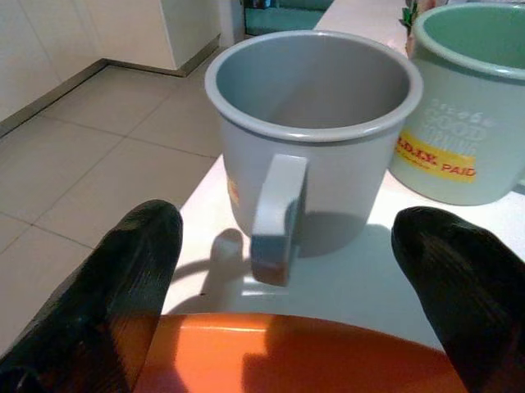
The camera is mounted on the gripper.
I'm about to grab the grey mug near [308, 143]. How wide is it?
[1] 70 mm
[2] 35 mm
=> 1
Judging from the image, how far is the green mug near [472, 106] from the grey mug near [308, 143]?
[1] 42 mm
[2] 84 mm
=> 2
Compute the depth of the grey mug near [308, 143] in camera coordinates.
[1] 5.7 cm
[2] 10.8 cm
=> 2
